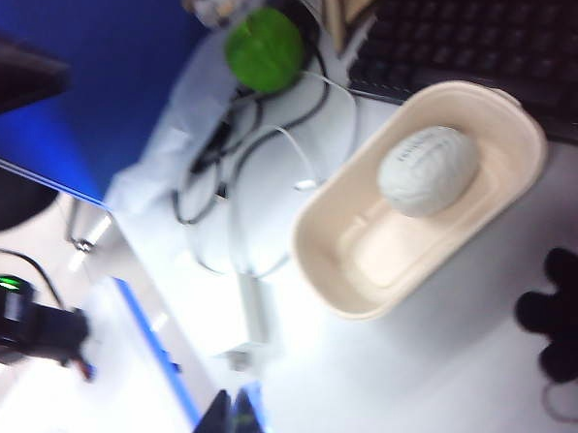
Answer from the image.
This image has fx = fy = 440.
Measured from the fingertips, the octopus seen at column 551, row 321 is 20 cm away.
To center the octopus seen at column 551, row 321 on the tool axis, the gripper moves 15 cm to the right and 8 cm down.
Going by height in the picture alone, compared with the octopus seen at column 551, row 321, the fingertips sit lower.
